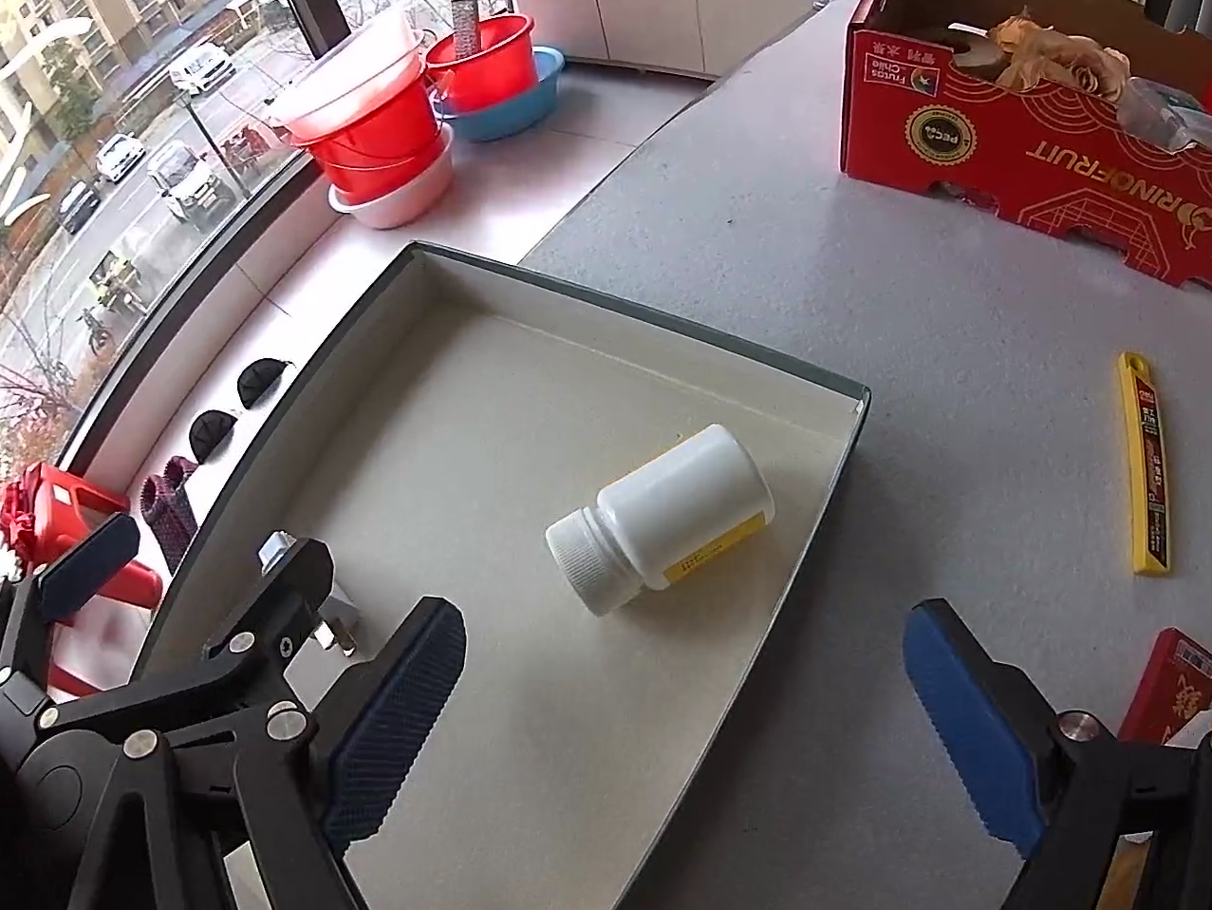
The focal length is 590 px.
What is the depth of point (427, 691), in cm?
9.4
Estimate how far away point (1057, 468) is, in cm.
19.1
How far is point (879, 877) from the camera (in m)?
0.136
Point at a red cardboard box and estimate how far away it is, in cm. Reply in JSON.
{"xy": [1048, 157], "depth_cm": 20.9}
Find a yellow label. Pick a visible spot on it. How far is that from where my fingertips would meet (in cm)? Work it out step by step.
Where the fingertips would meet: pixel (688, 602), depth ~ 12.9 cm
Yellow label: pixel (742, 530), depth ~ 16.8 cm
Forward = object depth - fingertip depth = 16.8 - 12.9 = 3.9 cm
Right of the fingertips ~ 1.6 cm
Down from the fingertips ~ -1.1 cm
Total distance = sqrt(forward**2 + right**2 + down**2) = sqrt(3.9**2 + 1.6**2 + (-1.1)**2) = 4.4 cm
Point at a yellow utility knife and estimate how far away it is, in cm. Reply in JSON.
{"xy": [1143, 414], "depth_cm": 18.6}
